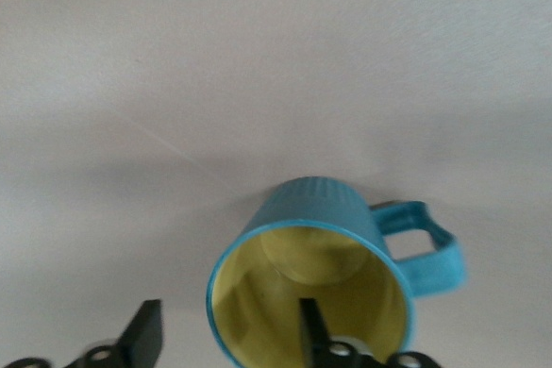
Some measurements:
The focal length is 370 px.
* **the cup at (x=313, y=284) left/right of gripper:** Right
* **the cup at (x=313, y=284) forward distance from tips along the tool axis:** 0.066 m
